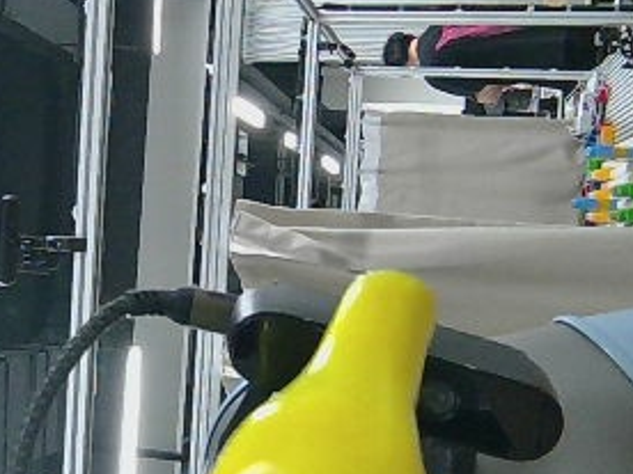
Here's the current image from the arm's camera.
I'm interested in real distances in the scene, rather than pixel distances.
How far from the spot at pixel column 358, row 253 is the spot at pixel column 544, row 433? 158.2 cm
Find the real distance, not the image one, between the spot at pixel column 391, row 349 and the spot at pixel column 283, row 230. 177.7 cm
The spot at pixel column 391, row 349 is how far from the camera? 14.7 cm
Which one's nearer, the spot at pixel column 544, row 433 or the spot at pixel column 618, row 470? the spot at pixel column 544, row 433
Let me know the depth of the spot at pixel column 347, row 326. 15.1 cm
